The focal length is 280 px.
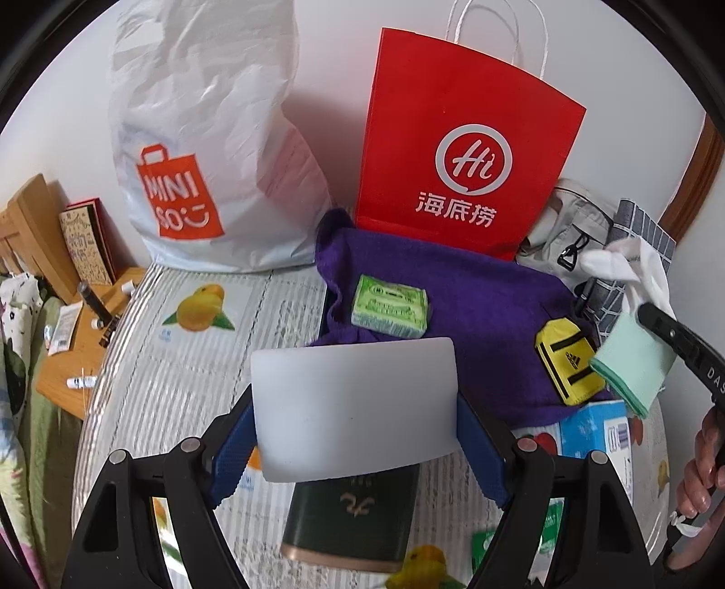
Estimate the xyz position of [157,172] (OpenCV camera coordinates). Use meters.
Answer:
(-0.167, -0.119, 0.165)

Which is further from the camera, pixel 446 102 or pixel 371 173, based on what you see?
pixel 371 173

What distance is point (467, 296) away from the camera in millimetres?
332

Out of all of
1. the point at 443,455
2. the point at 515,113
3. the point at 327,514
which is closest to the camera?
the point at 443,455

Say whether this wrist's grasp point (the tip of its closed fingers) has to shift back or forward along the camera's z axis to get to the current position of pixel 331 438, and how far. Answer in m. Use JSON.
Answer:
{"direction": "back", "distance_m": 0.037}

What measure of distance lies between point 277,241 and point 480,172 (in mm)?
228

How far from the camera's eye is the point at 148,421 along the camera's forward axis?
0.198 metres

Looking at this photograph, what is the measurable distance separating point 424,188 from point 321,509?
11.97 inches

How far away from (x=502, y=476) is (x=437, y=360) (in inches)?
2.11

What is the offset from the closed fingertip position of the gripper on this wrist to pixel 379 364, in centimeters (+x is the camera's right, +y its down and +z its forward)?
(0.8, -1.6, -2.9)

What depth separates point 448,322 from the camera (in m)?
0.306

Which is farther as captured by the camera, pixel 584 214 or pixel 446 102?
pixel 584 214

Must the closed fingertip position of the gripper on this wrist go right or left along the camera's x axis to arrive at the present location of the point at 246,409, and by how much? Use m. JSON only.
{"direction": "left", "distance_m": 0.039}

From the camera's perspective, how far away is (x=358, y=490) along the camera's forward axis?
0.149 m

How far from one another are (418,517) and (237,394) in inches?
7.80

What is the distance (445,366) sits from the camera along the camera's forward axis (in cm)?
10.7

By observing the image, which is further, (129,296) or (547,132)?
(129,296)

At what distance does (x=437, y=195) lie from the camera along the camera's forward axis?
279mm

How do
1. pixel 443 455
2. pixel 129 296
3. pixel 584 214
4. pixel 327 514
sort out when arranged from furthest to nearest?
pixel 129 296, pixel 584 214, pixel 327 514, pixel 443 455

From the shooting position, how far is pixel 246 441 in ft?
0.283

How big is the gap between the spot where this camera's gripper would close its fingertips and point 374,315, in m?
0.137

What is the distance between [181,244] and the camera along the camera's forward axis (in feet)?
0.802

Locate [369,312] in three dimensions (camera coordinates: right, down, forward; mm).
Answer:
(10, -2, 262)

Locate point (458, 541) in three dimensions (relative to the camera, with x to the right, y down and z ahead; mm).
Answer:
(90, 204, 176)

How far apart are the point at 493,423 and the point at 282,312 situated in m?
0.246

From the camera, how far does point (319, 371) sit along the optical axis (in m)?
0.097

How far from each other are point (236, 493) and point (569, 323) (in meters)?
0.412
